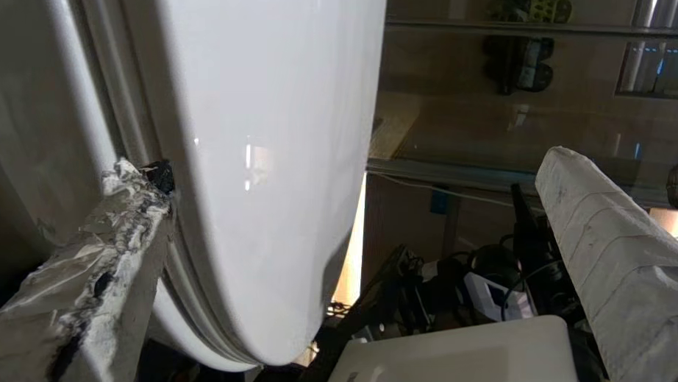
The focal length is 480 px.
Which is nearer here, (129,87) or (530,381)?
(129,87)

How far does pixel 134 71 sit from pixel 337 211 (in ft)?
0.93

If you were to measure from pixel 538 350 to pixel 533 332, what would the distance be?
0.03 meters

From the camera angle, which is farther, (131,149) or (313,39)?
(313,39)

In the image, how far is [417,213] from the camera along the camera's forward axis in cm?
133.5

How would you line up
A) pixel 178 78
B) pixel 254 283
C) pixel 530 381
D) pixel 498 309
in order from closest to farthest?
pixel 178 78 < pixel 254 283 < pixel 530 381 < pixel 498 309

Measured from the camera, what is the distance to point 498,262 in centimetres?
70.1

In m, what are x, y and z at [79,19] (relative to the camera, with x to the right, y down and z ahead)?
(-0.093, -0.061, 0.165)

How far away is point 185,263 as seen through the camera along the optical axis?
0.769 ft

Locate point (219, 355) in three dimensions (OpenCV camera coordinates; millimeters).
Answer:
(-79, 109, 310)

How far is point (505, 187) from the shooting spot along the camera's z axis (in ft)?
3.91

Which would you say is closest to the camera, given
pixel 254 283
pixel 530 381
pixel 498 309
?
pixel 254 283

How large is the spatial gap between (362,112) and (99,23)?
0.33m

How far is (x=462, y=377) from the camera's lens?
44.4cm

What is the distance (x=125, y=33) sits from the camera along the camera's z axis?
0.17 m

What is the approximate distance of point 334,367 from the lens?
0.53m

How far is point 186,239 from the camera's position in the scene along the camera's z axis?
0.22 metres

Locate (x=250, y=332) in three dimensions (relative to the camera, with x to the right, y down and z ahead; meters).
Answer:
(-0.054, 0.086, 0.285)

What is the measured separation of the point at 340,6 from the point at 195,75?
188mm

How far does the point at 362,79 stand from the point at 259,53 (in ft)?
0.74

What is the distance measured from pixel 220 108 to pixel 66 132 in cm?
6.6

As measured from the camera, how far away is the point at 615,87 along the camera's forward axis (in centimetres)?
134.2

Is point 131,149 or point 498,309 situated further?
point 498,309
